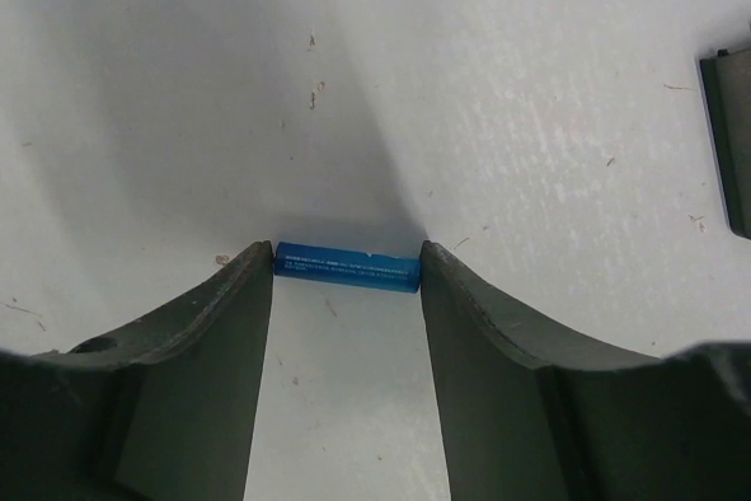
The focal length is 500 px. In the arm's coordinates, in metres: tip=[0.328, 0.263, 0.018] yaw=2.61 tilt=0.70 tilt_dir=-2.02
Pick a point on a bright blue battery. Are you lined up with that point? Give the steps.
Bright blue battery: pixel (323, 265)
Spot straight below the gripper: (345, 254)
Offset right in the image ≈ -0.007 m
Offset up in the image ≈ -0.002 m
Image right, in the arm's axes = (cos(yaw), sin(yaw)) = (cos(2.61), sin(2.61)) = (-0.862, 0.507)
Image up, in the arm's axes = (-sin(yaw), cos(yaw)) = (-0.507, -0.862)
Move = offset right · image right + offset up · image up = -0.007 · (-0.862, 0.507) + (-0.002) · (-0.507, -0.862) = (0.007, -0.002) m
New position = tip + move = (0.328, 0.263) + (0.007, -0.002) = (0.335, 0.261) m
Length of the move = √(0.007² + (-0.002)²) = 0.007 m
Lined up (within 0.02 m)? 0.007 < 0.02, so yes
